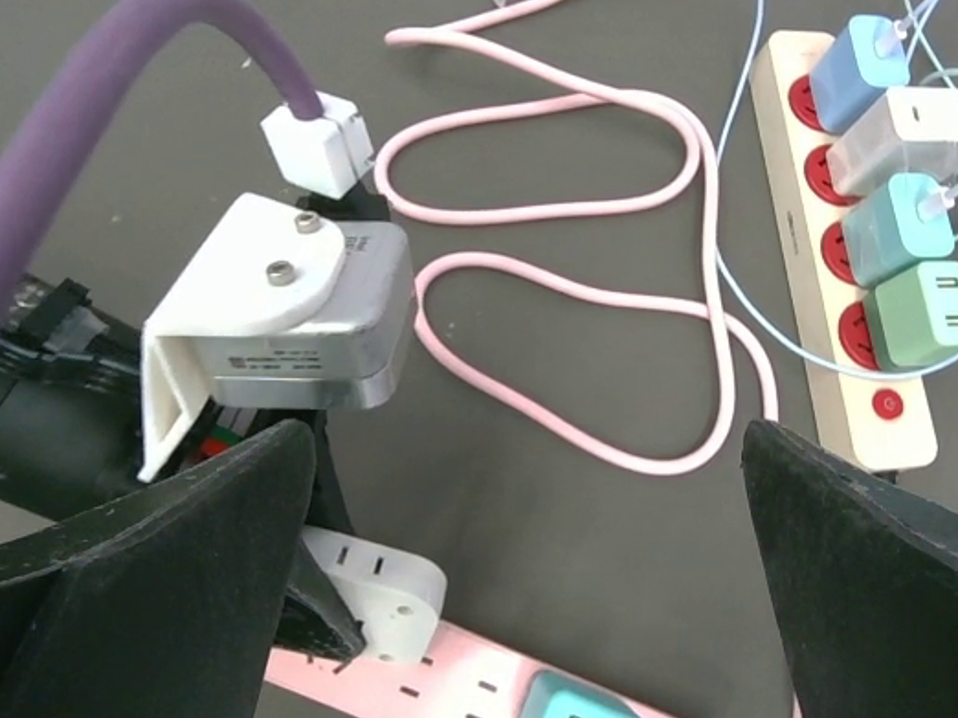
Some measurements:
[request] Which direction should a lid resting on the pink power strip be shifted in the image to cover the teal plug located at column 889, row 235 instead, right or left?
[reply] right
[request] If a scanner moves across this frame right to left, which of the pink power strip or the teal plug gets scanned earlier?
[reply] the teal plug
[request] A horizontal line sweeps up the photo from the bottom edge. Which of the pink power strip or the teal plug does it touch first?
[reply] the pink power strip
